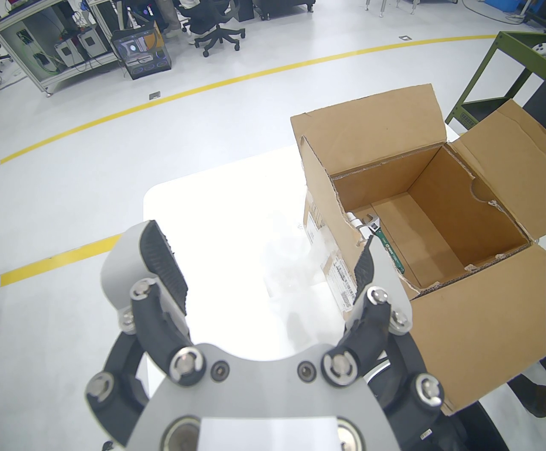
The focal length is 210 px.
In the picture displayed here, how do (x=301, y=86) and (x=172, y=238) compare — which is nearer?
(x=172, y=238)

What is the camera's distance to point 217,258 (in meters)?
0.498

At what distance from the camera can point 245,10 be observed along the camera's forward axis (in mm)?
2613

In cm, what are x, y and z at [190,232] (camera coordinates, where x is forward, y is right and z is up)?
(53.9, -19.7, -1.3)

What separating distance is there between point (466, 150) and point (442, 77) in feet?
7.624

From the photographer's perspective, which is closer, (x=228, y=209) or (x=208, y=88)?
(x=228, y=209)

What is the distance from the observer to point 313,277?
45.7 centimetres

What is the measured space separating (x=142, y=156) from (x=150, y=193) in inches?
49.06

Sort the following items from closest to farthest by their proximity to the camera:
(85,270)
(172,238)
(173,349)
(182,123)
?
(173,349) → (172,238) → (85,270) → (182,123)

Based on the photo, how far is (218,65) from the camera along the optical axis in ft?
7.048

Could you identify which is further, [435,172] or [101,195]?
[101,195]

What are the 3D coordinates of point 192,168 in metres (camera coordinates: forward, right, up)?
(1.476, -0.526, 0.436)

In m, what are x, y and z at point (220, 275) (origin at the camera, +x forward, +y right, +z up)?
(0.478, -0.103, -0.111)

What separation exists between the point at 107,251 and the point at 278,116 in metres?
1.586

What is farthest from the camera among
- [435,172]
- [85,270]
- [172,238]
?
[85,270]

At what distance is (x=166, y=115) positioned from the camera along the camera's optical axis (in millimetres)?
1810

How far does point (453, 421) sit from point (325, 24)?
3.719m

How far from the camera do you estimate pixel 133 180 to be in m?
1.476

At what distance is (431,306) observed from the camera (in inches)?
9.96

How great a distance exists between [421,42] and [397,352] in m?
3.483

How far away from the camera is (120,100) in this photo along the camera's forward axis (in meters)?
2.013

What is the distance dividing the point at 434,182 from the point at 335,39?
2806 millimetres

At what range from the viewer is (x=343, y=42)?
86.53 inches
